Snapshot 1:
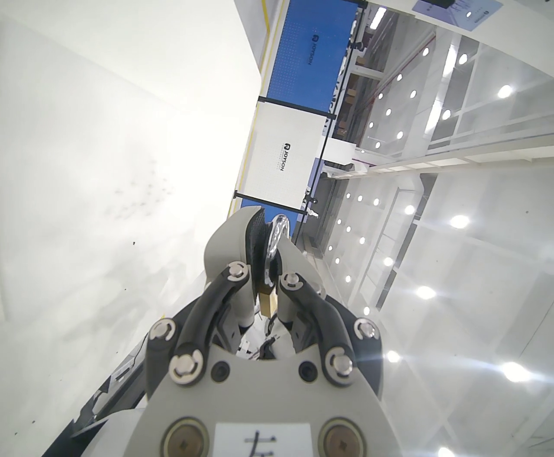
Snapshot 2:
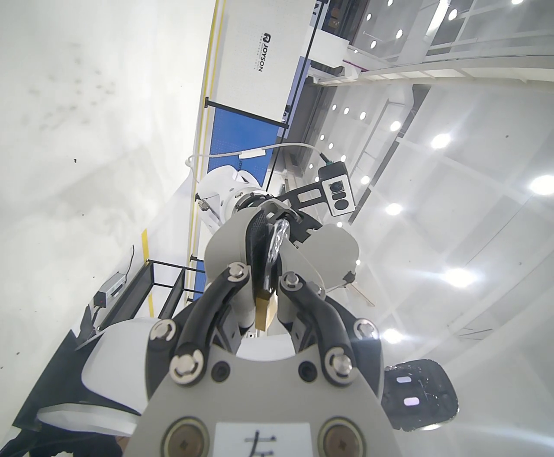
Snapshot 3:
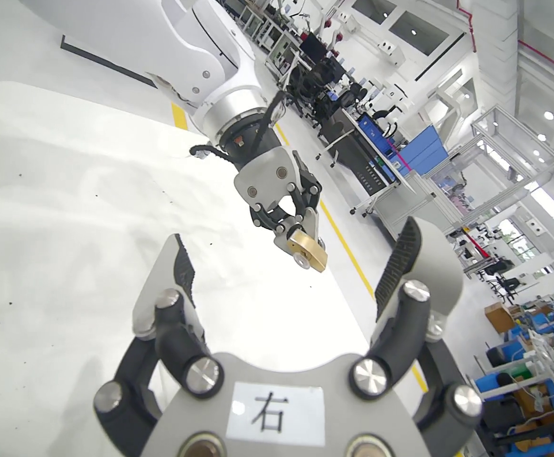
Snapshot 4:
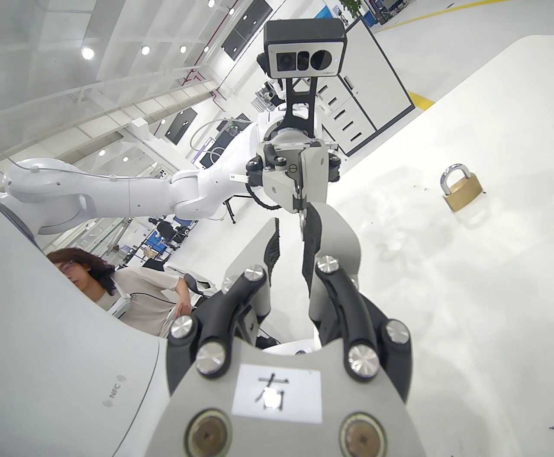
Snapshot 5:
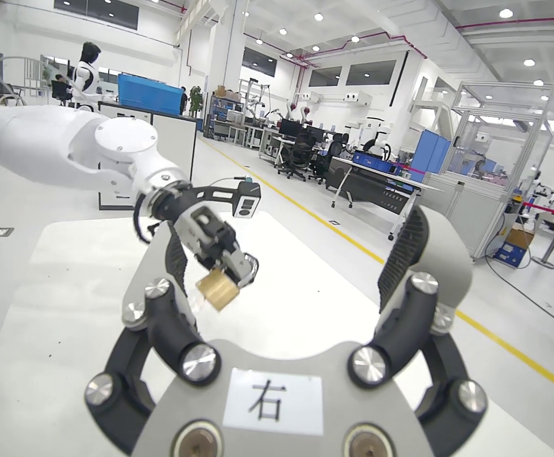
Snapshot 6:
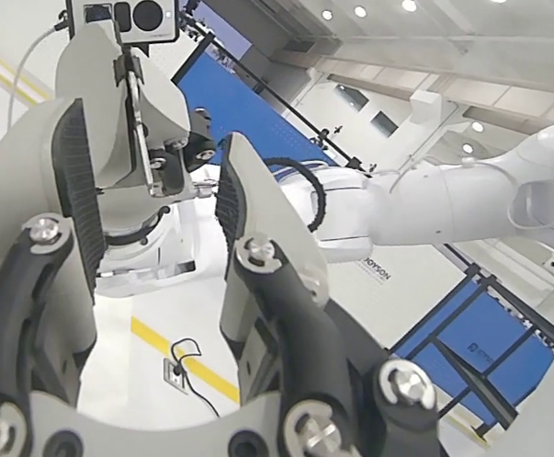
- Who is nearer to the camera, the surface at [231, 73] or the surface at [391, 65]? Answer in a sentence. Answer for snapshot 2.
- The nearer one is the surface at [231, 73].
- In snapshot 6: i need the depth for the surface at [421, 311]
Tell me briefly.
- Maybe 4.65 metres.
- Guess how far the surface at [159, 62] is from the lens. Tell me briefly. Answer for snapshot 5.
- 5.55 metres, roughly.
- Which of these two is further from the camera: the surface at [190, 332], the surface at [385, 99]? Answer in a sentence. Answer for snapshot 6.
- The surface at [385, 99] sits farther back.
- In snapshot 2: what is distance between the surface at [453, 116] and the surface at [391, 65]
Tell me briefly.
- Around 3.15 metres, point to point.
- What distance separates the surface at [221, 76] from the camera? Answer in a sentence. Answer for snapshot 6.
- The camera is 3.24 metres from the surface at [221, 76].
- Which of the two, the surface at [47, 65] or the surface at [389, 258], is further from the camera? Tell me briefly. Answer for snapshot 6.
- The surface at [389, 258].
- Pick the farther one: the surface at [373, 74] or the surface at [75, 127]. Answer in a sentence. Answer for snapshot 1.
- The surface at [373, 74] is deeper.
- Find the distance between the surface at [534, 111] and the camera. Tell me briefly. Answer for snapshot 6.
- Roughly 5.57 metres from the viewpoint.
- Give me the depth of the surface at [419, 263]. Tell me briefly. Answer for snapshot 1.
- Roughly 6.59 metres from the viewpoint.
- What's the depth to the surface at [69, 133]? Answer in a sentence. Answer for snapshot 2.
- It's roughly 0.19 metres from the lens.
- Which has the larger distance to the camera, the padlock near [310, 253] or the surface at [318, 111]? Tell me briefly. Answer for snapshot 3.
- the surface at [318, 111]
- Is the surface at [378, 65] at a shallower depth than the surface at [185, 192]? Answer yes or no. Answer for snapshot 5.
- No
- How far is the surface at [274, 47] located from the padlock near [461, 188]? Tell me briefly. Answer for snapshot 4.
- Approximately 0.28 metres.
